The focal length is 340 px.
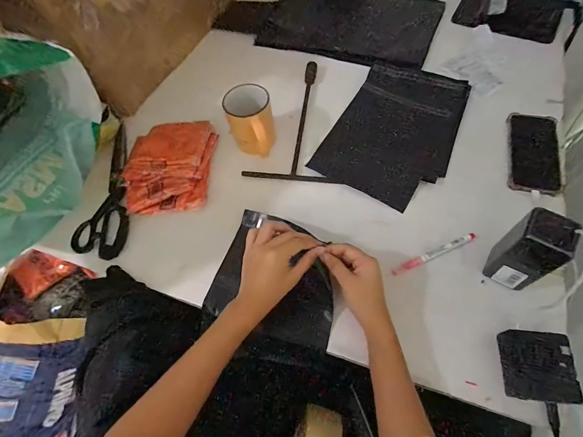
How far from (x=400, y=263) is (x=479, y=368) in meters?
0.165

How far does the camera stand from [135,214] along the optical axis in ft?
1.871

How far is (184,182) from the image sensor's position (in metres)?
0.574

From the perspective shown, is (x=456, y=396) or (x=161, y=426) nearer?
(x=161, y=426)

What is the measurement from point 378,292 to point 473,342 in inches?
5.69

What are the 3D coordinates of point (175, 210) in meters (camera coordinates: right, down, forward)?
(-0.194, -0.013, 0.573)

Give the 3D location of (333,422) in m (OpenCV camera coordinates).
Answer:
(0.056, 0.269, 0.440)

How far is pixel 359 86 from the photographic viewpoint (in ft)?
2.214

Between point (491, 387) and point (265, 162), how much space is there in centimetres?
47.7

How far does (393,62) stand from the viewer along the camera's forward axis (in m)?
0.706

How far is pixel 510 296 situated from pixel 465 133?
0.306m

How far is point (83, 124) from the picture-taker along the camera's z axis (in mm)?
494

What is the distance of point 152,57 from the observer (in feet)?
2.207

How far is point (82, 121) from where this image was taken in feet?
1.611

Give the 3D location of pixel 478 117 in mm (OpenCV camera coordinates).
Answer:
(351, -188, 610)

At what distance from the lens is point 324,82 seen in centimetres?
70.9

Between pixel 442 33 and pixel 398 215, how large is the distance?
0.488m

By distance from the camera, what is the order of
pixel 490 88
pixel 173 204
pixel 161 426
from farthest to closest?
pixel 490 88 > pixel 173 204 > pixel 161 426

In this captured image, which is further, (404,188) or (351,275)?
(404,188)

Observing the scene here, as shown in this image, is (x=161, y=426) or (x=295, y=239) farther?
(x=295, y=239)

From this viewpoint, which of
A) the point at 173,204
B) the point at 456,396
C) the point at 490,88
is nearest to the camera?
the point at 456,396

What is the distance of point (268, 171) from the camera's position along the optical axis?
0.598 meters

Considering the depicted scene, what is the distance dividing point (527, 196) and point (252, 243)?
43.9 cm
